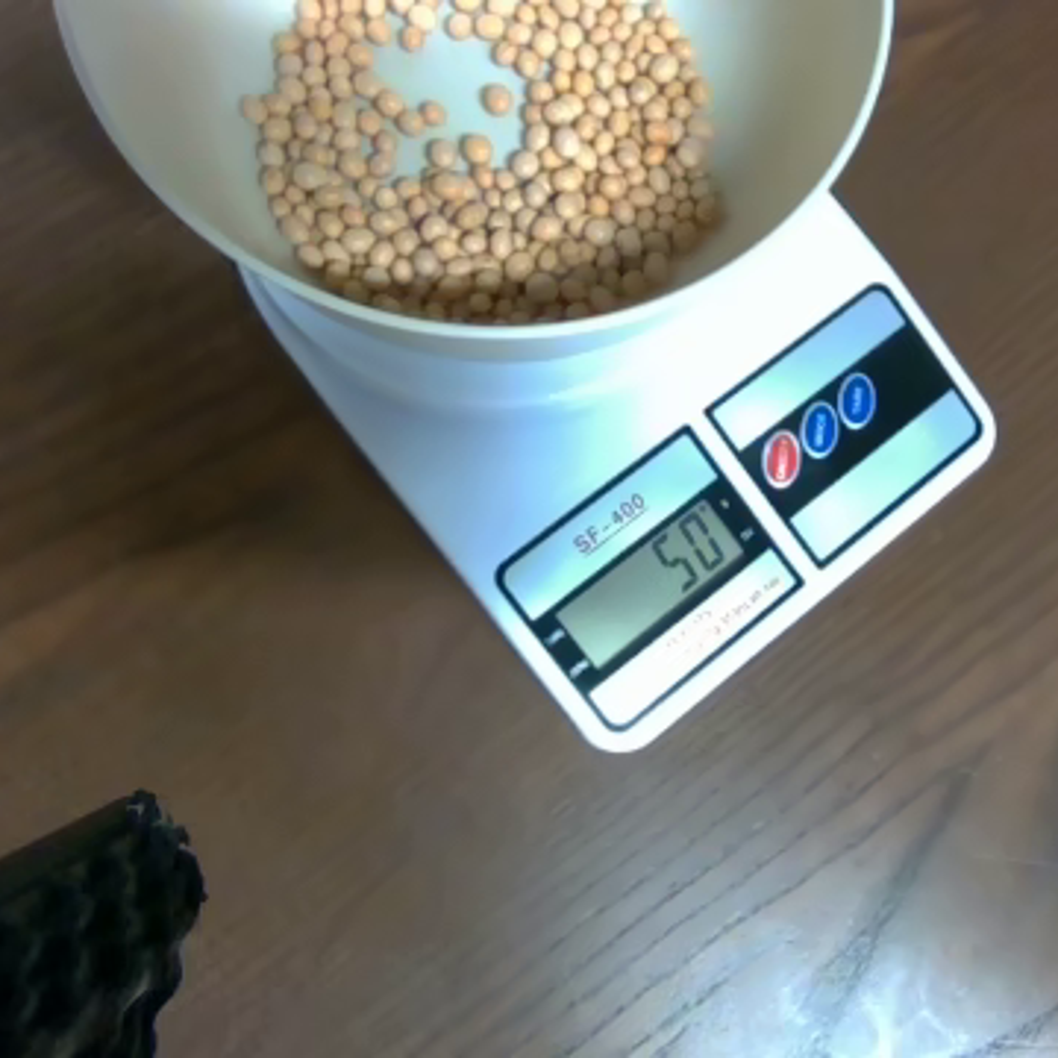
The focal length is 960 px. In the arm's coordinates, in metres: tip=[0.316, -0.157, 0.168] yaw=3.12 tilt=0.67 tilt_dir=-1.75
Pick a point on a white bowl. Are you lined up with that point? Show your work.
White bowl: pixel (168, 57)
Going straight down, the gripper lands at: (566, 775)
Offset right in the image ≈ -0.095 m
Offset up in the image ≈ 0.155 m
Image right, in the arm's axes = (cos(yaw), sin(yaw)) = (cos(3.12), sin(3.12)) = (-1.000, 0.022)
Image up, in the arm's axes = (-sin(yaw), cos(yaw)) = (-0.022, -1.000)
Move = offset right × image right + offset up × image up = -0.095 × (-1.000, 0.022) + 0.155 × (-0.022, -1.000) = (0.092, -0.157) m
New position = tip + move = (0.316, -0.157) + (0.092, -0.157) = (0.408, -0.314) m
Length of the move = √(0.092² + (-0.157)²) = 0.182 m
Lined up (within 0.02 m)? 0.182 ≥ 0.02, so no
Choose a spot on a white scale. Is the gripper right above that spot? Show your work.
White scale: pixel (659, 483)
Going straight down, the gripper lands at: (566, 775)
Offset right in the image ≈ 0.022 m
Offset up in the image ≈ 0.079 m
Image right, in the arm's axes = (cos(yaw), sin(yaw)) = (cos(3.12), sin(3.12)) = (-1.000, 0.022)
Image up, in the arm's axes = (-sin(yaw), cos(yaw)) = (-0.022, -1.000)
Move = offset right × image right + offset up × image up = 0.022 × (-1.000, 0.022) + 0.079 × (-0.022, -1.000) = (-0.024, -0.079) m
New position = tip + move = (0.316, -0.157) + (-0.024, -0.079) = (0.292, -0.236) m
Length of the move = √((-0.024)² + (-0.079)²) = 0.083 m
Lined up (within 0.02 m)? 0.083 ≥ 0.02, so no
